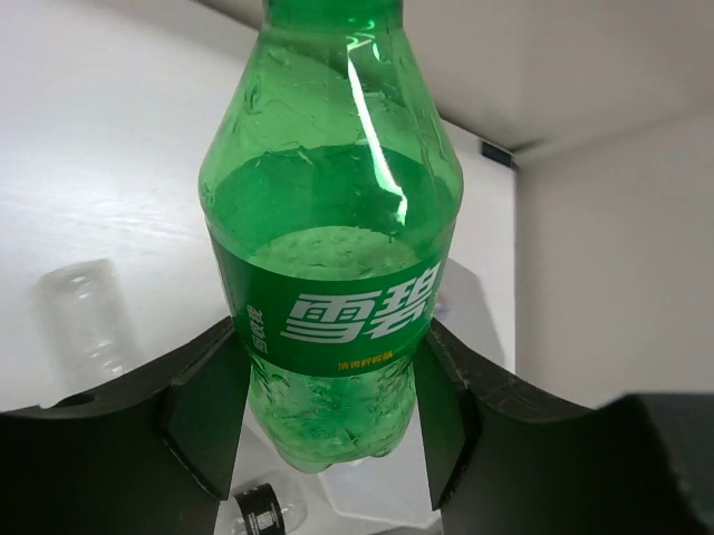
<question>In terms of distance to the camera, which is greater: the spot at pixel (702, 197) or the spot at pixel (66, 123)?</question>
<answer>the spot at pixel (702, 197)</answer>
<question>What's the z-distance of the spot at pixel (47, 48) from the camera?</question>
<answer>0.458 m</answer>
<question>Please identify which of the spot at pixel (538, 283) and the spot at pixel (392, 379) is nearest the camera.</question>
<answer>the spot at pixel (392, 379)</answer>
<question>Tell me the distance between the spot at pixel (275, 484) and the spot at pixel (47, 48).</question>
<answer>0.564 m</answer>
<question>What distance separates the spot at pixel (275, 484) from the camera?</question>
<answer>0.557 m</answer>
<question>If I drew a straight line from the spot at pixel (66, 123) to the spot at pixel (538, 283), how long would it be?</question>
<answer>0.840 m</answer>
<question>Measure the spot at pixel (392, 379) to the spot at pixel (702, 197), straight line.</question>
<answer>0.801 m</answer>
